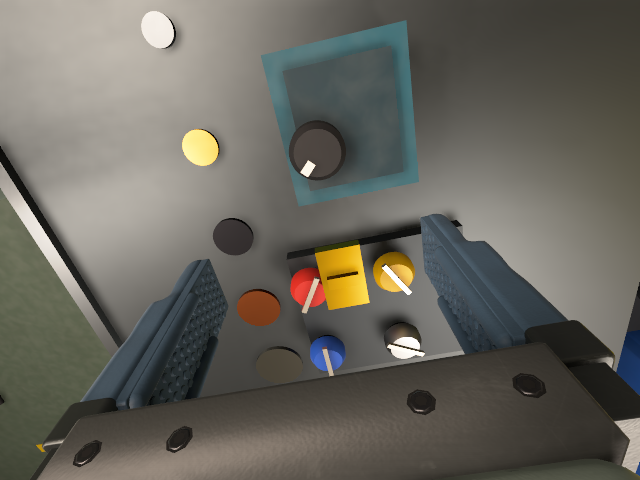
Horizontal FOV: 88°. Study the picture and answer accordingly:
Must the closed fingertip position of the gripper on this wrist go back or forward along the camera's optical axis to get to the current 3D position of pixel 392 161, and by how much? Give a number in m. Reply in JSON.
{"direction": "forward", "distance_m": 0.256}

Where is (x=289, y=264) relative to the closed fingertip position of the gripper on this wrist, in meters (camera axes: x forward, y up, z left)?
(0.402, -0.030, 0.050)

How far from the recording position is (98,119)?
0.474 metres

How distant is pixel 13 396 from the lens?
6.166ft

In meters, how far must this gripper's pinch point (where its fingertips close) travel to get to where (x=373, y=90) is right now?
0.291

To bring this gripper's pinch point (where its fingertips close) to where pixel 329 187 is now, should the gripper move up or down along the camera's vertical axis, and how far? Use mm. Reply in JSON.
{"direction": "up", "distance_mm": 79}

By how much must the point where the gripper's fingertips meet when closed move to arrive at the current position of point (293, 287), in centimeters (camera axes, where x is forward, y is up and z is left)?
(38.4, -6.6, 4.2)

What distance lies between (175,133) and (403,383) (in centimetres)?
51.4

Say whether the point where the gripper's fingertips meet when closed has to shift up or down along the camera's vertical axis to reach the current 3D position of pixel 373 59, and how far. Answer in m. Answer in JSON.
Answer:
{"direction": "up", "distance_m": 0.207}

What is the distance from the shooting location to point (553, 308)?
0.267 ft

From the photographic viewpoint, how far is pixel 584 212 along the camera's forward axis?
55.0 cm

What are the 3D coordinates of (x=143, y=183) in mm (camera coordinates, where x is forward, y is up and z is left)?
(516, 88, 275)

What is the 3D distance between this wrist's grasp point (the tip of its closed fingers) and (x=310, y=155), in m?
0.248

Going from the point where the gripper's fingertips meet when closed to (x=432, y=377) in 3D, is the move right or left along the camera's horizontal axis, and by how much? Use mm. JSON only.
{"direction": "right", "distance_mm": 21}

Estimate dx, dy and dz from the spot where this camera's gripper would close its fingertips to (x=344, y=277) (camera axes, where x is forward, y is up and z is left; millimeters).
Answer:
(266, -36, -32)

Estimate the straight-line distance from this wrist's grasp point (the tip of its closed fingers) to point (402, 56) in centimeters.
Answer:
31.6

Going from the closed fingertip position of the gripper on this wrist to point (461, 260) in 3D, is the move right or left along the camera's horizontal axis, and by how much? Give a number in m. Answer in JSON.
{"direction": "right", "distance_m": 0.047}

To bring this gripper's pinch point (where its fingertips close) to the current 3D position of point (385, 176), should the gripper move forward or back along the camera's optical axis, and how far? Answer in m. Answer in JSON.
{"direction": "forward", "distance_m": 0.273}

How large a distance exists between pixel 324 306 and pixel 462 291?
0.510m

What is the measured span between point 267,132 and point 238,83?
7.4 centimetres
